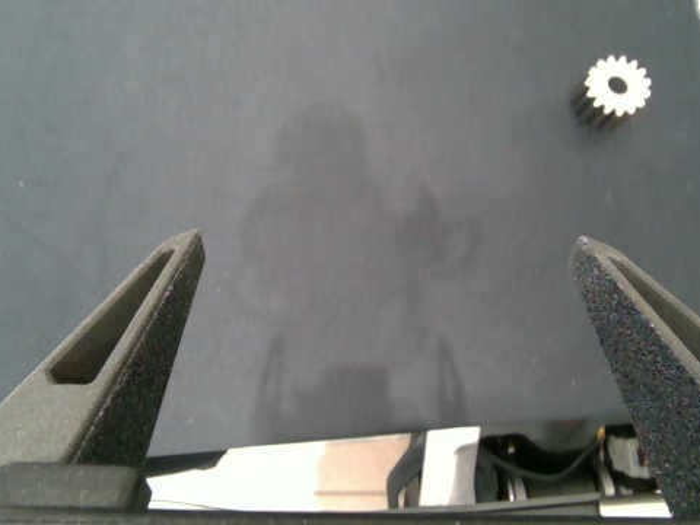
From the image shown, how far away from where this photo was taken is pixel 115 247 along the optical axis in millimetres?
320

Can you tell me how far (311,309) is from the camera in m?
0.31

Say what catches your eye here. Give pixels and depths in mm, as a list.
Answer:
- gear [617, 88]: 322 mm

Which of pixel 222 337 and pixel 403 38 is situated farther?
pixel 403 38

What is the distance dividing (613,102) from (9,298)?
422mm

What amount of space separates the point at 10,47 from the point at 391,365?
36.0 cm

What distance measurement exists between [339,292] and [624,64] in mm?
246

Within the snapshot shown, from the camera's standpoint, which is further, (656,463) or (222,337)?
(222,337)

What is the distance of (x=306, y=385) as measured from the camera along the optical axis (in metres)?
0.30

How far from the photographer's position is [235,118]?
336mm

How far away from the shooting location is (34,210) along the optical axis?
32.4cm

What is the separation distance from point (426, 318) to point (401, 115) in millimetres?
144

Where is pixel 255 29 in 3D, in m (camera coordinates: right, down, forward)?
(-0.070, -0.172, 0.348)

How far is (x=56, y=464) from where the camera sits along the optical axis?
0.06 m

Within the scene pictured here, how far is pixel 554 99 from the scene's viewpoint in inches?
13.28

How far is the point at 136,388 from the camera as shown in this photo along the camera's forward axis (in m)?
0.08

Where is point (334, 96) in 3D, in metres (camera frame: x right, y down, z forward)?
(-0.011, -0.119, 0.339)

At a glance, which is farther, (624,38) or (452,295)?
(624,38)
